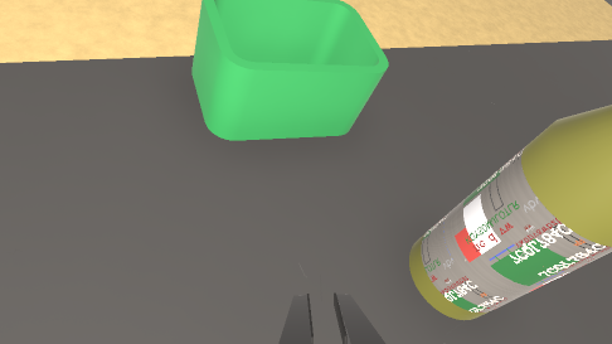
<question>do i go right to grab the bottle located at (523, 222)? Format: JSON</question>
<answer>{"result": true}</answer>
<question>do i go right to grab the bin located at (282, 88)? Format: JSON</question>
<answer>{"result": false}</answer>
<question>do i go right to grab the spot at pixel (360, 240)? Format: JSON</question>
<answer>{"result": true}</answer>
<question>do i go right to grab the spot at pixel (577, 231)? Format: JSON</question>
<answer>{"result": true}</answer>
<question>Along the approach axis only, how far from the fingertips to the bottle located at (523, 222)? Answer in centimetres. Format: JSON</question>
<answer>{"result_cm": 4.0}</answer>
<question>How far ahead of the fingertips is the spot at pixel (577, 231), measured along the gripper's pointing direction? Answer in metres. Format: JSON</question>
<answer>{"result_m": 0.025}</answer>
